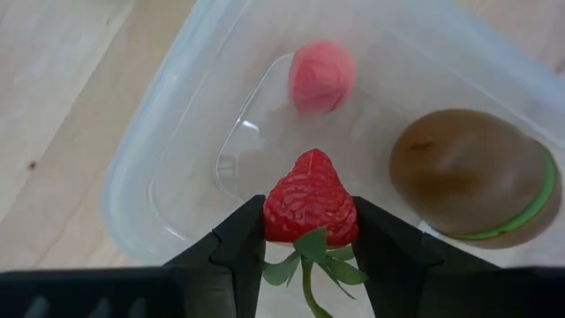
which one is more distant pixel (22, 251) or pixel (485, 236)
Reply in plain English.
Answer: It's pixel (22, 251).
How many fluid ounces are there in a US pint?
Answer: There are 16 US fluid ounces in a US pint.
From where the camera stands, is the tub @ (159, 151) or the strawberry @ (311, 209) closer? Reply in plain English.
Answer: That's the strawberry.
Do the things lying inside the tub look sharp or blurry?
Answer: Rather blurry.
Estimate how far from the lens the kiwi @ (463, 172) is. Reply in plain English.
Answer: Around 10.0 cm.
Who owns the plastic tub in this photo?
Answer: Can't tell from the photo.
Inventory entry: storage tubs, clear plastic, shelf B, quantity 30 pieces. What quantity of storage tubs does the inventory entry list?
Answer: The entry lists 30 pieces.
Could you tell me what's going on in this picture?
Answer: A dark gripper holds a red strawberry with green leaves over a clear plastic tub containing a pinkish-red object and a brown rounded one with a green edge.
